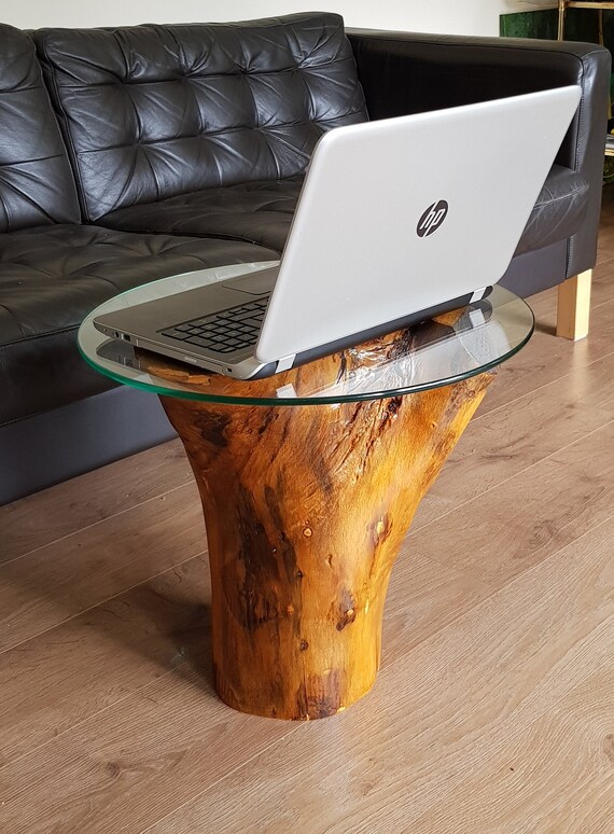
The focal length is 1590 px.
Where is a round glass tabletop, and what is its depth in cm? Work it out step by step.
Pixel: (331, 373)
Edges: (85, 357), (525, 344)
Apparent span = sqrt((525 - 85)**2 + (357 - 344)**2) = 440 px
Physical span ~ 46.0 cm
Distance from the camera = focal length * physical span / apparent span = 1590 * 46.0 / 440 = 166.2 cm
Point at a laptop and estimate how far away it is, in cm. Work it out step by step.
Pixel: (370, 240)
Edges: (171, 357), (576, 107)
Apparent span = sqrt((576 - 171)**2 + (357 - 107)**2) = 476 px
Physical span ~ 47.9 cm
Distance from the camera = focal length * physical span / apparent span = 1590 * 47.9 / 476 = 160.0 cm
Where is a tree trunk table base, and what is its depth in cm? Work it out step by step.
Pixel: (309, 536)
Edges: (257, 713), (351, 403)
Apparent span = sqrt((351 - 257)**2 + (713 - 403)**2) = 324 px
Physical span ~ 35.5 cm
Distance from the camera = focal length * physical span / apparent span = 1590 * 35.5 / 324 = 174.2 cm
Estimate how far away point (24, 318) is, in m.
2.052
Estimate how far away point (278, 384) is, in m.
1.602
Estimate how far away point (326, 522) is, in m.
1.716
